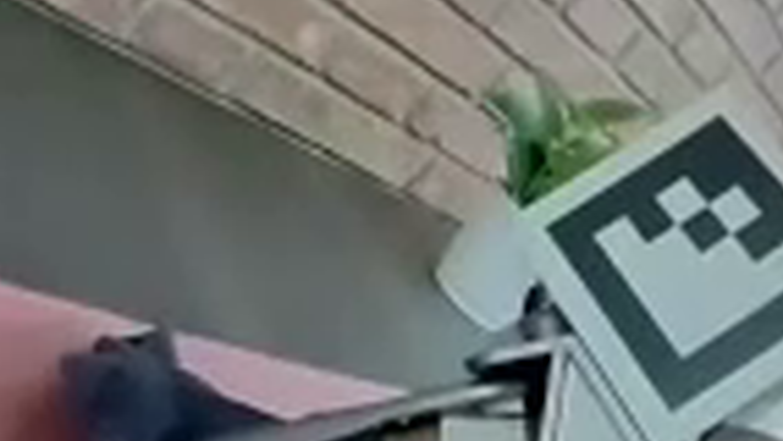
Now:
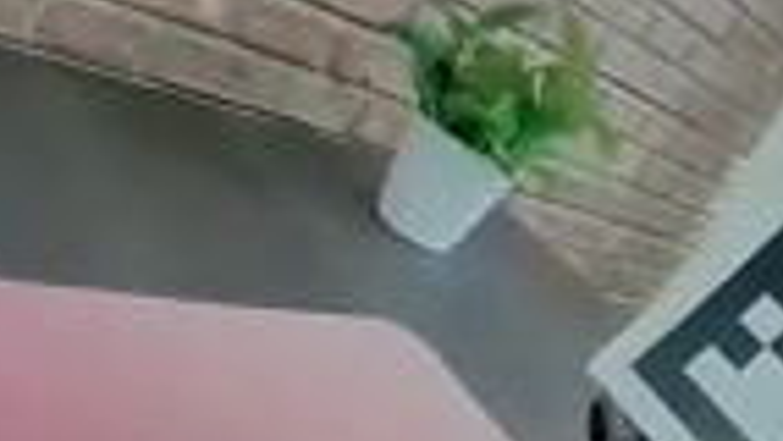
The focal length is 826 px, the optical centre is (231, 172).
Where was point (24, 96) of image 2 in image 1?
[119, 100]
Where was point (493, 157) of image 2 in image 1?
hidden
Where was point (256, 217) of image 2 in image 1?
[334, 270]
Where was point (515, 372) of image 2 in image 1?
out of view
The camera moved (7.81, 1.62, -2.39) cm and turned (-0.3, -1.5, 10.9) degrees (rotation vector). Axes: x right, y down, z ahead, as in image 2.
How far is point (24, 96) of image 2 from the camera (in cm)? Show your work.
Same point in image 1: (119, 100)
Lens distortion: small
With the camera's turn undone = (119, 100) rotated by (0.3, 1.5, -10.9) degrees = (129, 116)
Disparity in x = 129 - 24 = 105 px
Pixels from centre = 129 - 231 = -102 px
Depth = (focal length · move right - pixels from centre · move ahead) / disparity = (826 · 7.81 - (-102) · (-2.39)) / 105 = (6451.06 - 243.78) / 105 = 6207.28 / 105 = 59.1 cm
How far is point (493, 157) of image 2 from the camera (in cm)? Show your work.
Same point in image 1: hidden, so can't triangulate
Estimated depth ≈ 65.1 cm
